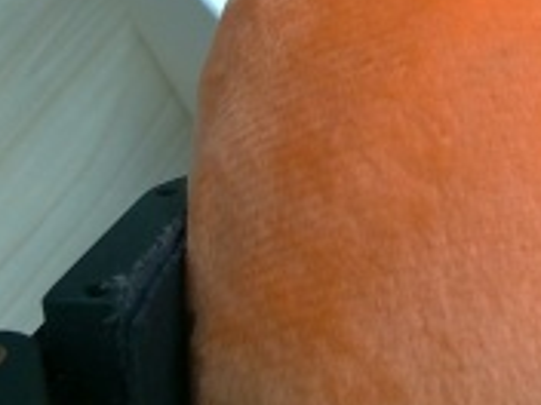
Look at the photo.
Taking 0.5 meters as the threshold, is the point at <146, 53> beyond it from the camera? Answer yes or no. No
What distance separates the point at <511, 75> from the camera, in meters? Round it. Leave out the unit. 0.06
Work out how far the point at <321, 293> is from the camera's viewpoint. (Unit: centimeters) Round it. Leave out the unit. 6
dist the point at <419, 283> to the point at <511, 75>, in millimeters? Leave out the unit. 23
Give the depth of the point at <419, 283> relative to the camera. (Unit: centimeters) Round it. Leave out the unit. 6
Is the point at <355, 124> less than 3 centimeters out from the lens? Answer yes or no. No
